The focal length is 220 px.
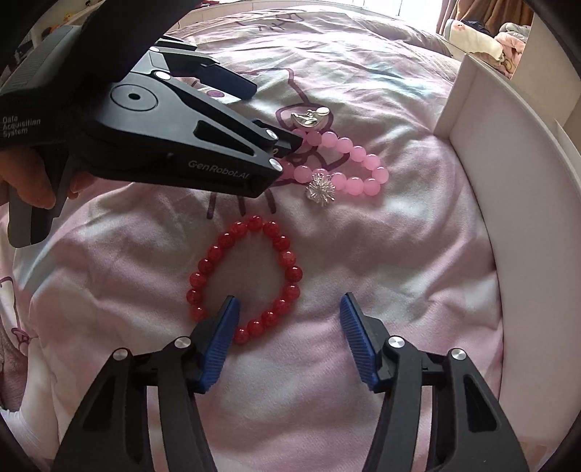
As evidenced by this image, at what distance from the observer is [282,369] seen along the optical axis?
102mm

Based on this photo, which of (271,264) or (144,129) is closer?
(144,129)

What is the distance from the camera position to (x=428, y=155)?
15.2 cm

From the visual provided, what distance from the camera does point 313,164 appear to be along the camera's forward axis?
148 millimetres

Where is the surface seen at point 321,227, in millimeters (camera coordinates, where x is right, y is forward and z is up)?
(18, 130, 8)

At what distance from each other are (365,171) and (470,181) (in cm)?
11.0

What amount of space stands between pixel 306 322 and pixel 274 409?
52 mm

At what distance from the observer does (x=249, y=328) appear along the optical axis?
11.1 cm

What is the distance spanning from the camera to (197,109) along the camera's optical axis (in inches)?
3.04

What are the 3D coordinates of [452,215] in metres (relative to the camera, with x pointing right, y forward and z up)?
(0.119, 0.132, 0.020)

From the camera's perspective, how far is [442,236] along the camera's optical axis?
127 millimetres

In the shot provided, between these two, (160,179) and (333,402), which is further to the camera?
(333,402)

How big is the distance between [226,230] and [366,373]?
0.103 m

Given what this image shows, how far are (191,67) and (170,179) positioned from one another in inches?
4.31

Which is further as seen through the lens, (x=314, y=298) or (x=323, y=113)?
(x=323, y=113)

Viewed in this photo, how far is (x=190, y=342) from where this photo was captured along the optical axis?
0.074 meters

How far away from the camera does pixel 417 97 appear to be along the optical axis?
0.595 ft

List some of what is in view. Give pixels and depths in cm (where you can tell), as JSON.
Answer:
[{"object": "silver flower ring", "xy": [321, 191]}, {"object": "white tray", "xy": [508, 182]}, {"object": "red bead bracelet", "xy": [247, 283]}, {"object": "silver pendant", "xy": [309, 118], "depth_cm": 15.2}, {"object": "pink bead bracelet", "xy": [349, 163]}]
